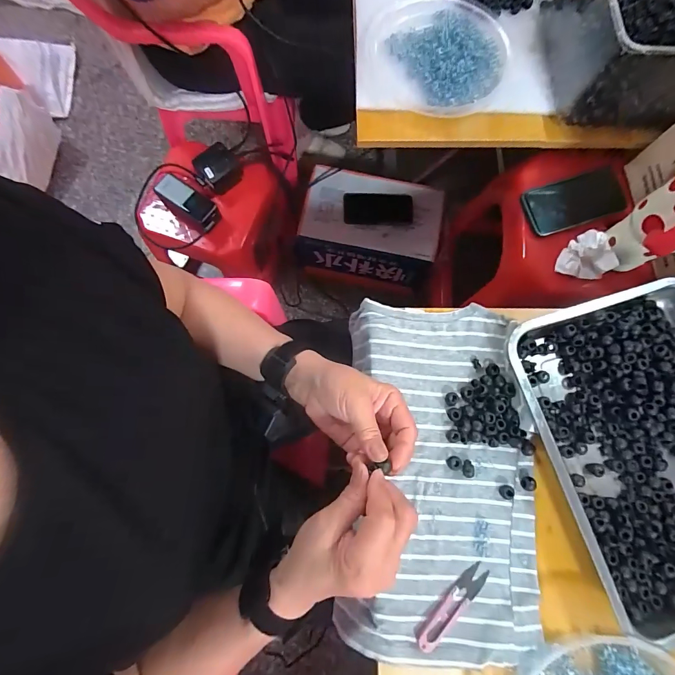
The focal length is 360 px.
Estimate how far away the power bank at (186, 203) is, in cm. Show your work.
Endpoints: (157, 182), (215, 223)
True span ≈ 14.8 cm
Span in the image = √((215 - 157)² + (223 - 182)²) = 71 px
Distance from the camera = focal length · true span / span in the image = 360 · 14.8 / 71 = 75.0 cm
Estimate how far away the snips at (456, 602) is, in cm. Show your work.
Endpoints: (480, 563), (417, 644)
True span ≈ 10.9 cm
Span in the image = √((480 - 417)² + (644 - 563)²) = 103 px
Distance from the camera = focal length · true span / span in the image = 360 · 10.9 / 103 = 38.1 cm
